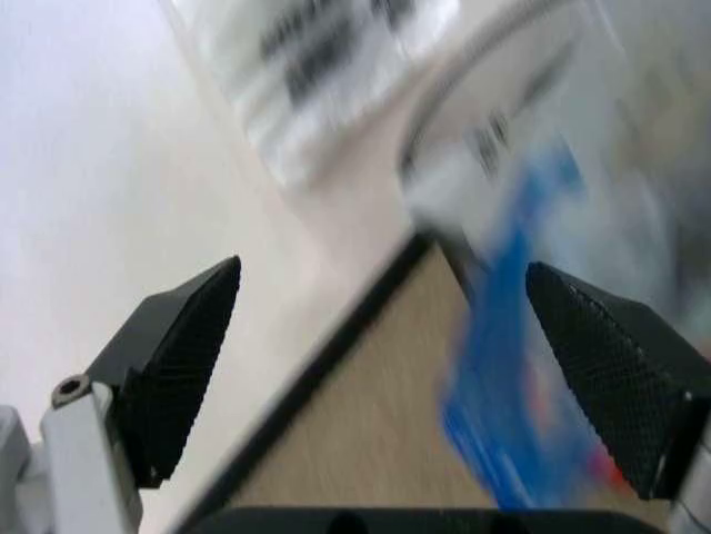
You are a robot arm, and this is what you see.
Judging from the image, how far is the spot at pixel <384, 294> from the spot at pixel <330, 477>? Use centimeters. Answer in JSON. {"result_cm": 24}
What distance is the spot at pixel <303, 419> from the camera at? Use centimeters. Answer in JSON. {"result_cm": 59}
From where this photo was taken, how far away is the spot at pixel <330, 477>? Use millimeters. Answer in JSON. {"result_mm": 497}
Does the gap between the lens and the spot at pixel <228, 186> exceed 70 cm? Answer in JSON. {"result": false}
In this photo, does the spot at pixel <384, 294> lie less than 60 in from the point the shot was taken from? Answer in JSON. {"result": true}
